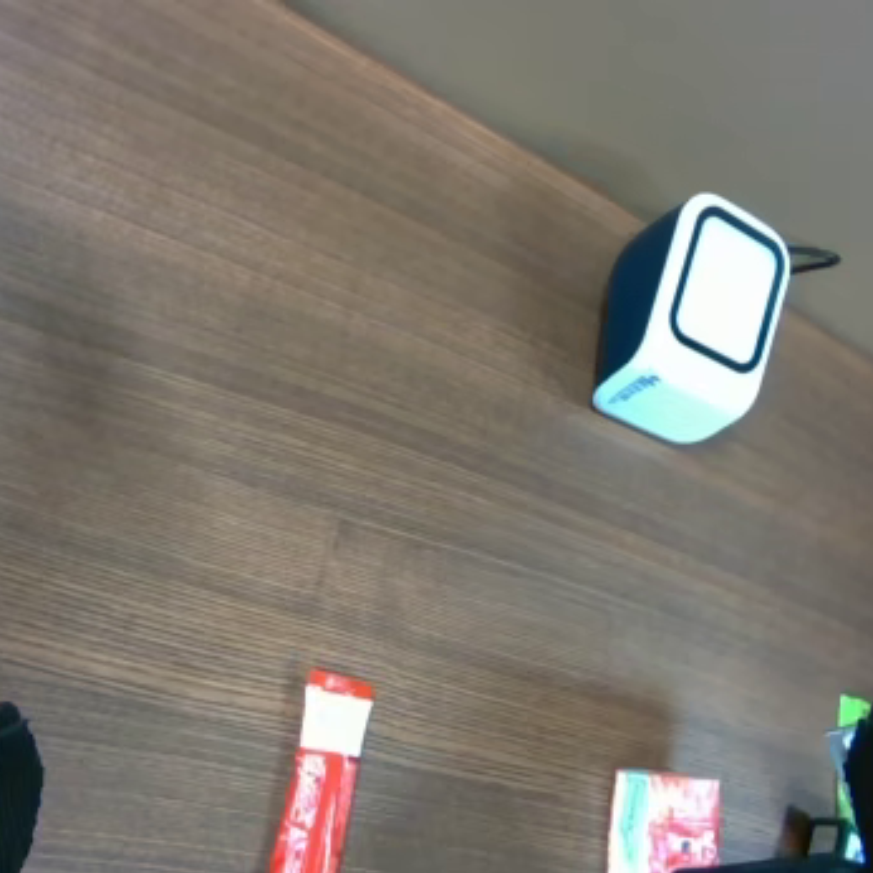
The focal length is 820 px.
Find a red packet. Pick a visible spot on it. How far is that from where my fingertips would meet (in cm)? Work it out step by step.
Where the fingertips would meet: pixel (439, 746), depth ≈ 9.5 cm
Red packet: pixel (304, 869), depth ≈ 33.9 cm
Ahead = object depth − fingertip depth = 33.9 − 9.5 = 24.4 cm
Right of the fingertips ≈ -5.9 cm
Down from the fingertips ≈ 13.8 cm
Distance = √(ahead² + right² + down²) = √(24.4² + (-5.9)² + 13.8²) = 28.6 cm
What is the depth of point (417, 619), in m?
0.399
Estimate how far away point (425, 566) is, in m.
0.410
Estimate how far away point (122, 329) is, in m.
0.369
